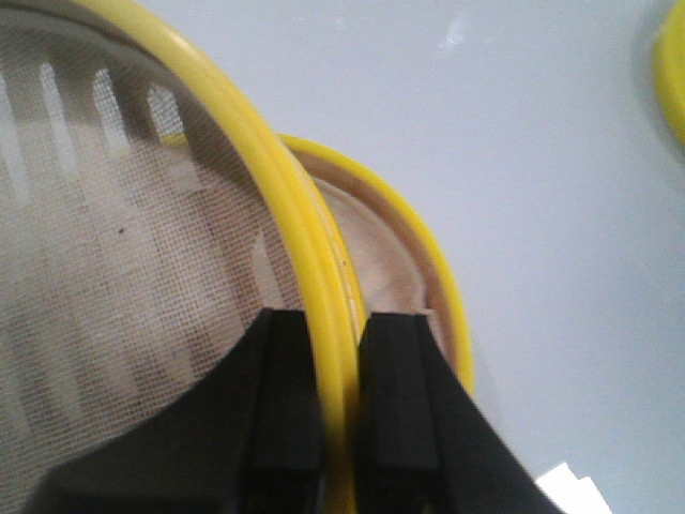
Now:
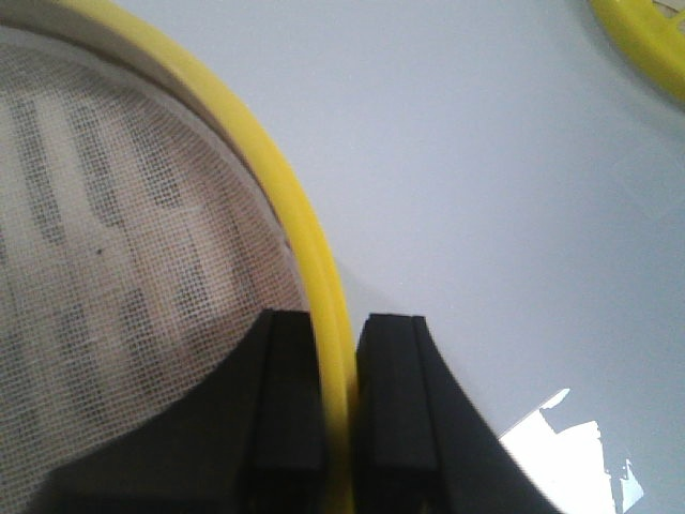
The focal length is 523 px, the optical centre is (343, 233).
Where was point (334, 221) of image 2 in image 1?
[461, 260]
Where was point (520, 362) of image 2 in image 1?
[608, 394]
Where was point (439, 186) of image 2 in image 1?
[547, 243]
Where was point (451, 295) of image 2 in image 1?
[553, 332]
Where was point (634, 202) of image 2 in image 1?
out of view
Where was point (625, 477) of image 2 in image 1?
out of view
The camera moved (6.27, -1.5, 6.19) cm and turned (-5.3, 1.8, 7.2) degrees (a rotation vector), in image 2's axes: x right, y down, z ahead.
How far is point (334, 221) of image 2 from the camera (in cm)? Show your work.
In image 1: (461, 260)
Lens distortion: small
With the camera's turn undone = (461, 260) rotated by (5.3, -1.8, -7.2) degrees = (443, 198)
Parallax in x = 443 - 334 = 109 px
Pixels from centre = 443 - 343 = 100 px
Depth = (focal length * move right - pixels from centre * move ahead) / parallax = (523 * 6.27 - 100 * 6.19) / 109 = (3279.21 - 619) / 109 = 2660.21 / 109 = 24.4 cm
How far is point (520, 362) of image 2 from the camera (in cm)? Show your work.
In image 1: (608, 394)
Lens distortion: small
With the camera's turn undone = (608, 394) rotated by (5.3, -1.8, -7.2) degrees = (597, 309)
Parallax in x = 597 - 520 = 77 px
Pixels from centre = 597 - 343 = 254 px
Depth = (focal length * move right - pixels from centre * move ahead) / parallax = (523 * 6.27 - 254 * 6.19) / 77 = (3279.21 - 1572.26) / 77 = 1706.95 / 77 = 22.2 cm
